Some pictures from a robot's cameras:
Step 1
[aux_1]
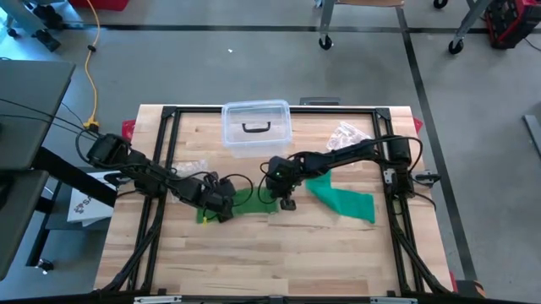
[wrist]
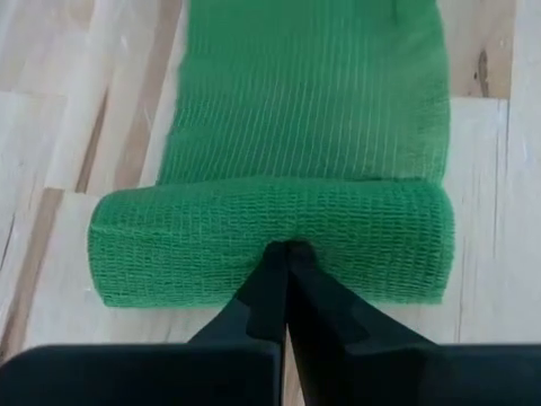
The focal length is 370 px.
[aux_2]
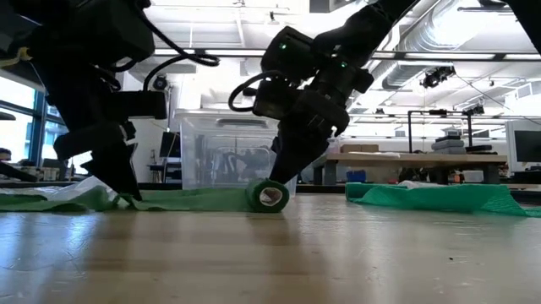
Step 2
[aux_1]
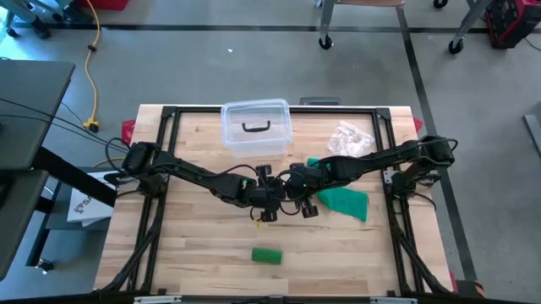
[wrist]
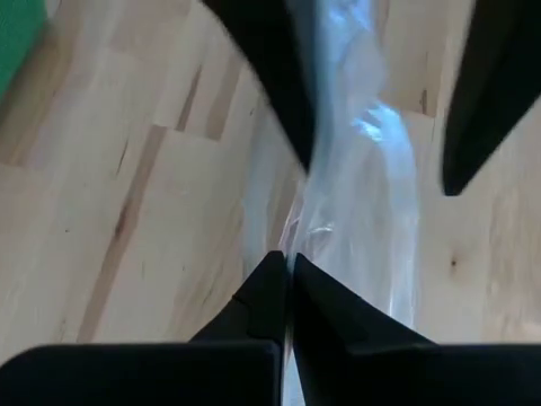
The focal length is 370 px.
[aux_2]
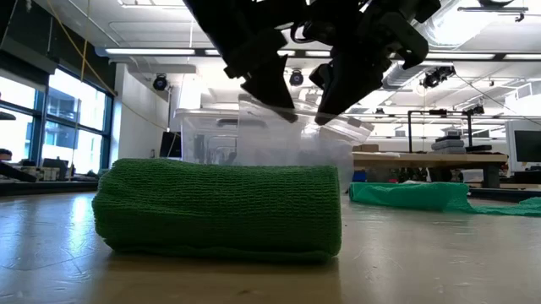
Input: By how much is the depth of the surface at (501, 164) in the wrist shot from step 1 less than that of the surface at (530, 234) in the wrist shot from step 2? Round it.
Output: 14 cm
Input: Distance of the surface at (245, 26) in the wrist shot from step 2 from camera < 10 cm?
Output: yes
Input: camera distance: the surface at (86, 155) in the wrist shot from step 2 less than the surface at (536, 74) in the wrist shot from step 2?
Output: no
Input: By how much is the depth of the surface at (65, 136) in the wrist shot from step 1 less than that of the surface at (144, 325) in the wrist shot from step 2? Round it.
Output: 8 cm
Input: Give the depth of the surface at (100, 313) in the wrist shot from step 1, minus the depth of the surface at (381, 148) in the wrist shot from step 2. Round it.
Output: -13 cm
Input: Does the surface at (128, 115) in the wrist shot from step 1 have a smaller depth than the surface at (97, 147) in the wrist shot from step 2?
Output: yes
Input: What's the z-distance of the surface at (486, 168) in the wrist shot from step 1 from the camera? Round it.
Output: around 10 cm
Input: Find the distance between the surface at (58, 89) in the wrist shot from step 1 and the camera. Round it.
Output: around 12 cm
